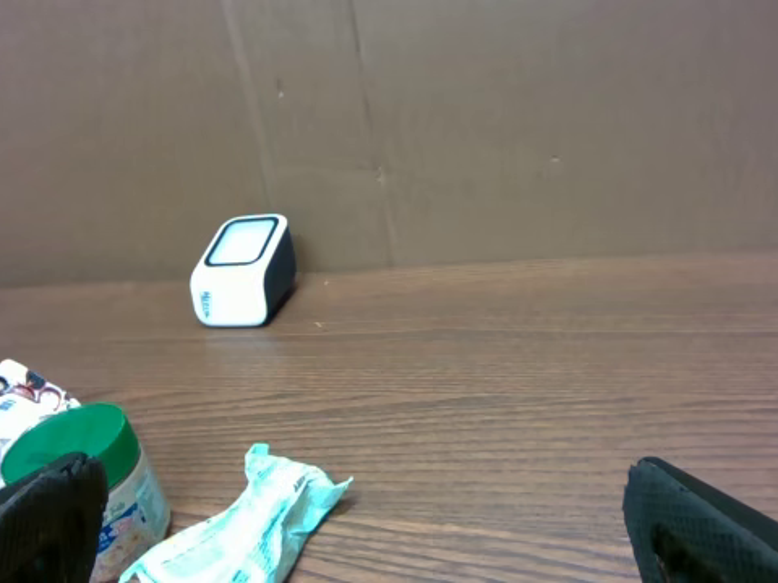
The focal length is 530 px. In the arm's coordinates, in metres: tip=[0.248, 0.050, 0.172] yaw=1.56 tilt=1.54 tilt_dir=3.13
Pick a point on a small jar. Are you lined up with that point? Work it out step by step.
Small jar: at (91, 429)
Spot straight below the gripper: below the picture
Offset right in the picture ≈ -0.182 m
Offset up in the picture ≈ 0.163 m
Picture right, in the arm's axes = (cos(yaw), sin(yaw)) = (cos(1.56), sin(1.56)) = (0.011, 1.000)
Picture up, in the arm's axes = (-sin(yaw), cos(yaw)) = (-1.000, 0.011)
Move = offset right × picture right + offset up × picture up = -0.182 × (0.011, 1.000) + 0.163 × (-1.000, 0.011) = (-0.165, -0.180) m
Target = tip + move = (0.248, 0.050) + (-0.165, -0.180) = (0.083, -0.130) m
Distance to move = √((-0.165)² + (-0.180)²) = 0.244 m
Lined up (within 0.02 m)? 0.244 ≥ 0.02, so no
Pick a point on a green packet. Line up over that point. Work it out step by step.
Green packet: at (239, 548)
Spot straight below the gripper: below the picture
Offset right in the picture ≈ -0.098 m
Offset up in the picture ≈ 0.118 m
Picture right, in the arm's axes = (cos(yaw), sin(yaw)) = (cos(1.56), sin(1.56)) = (0.011, 1.000)
Picture up, in the arm's axes = (-sin(yaw), cos(yaw)) = (-1.000, 0.011)
Move = offset right × picture right + offset up × picture up = -0.098 × (0.011, 1.000) + 0.118 × (-1.000, 0.011) = (-0.119, -0.097) m
Target = tip + move = (0.248, 0.050) + (-0.119, -0.097) = (0.129, -0.047) m
Distance to move = √((-0.119)² + (-0.097)²) = 0.154 m
Already lined up (within 0.02 m)? 0.154 ≥ 0.02, so no
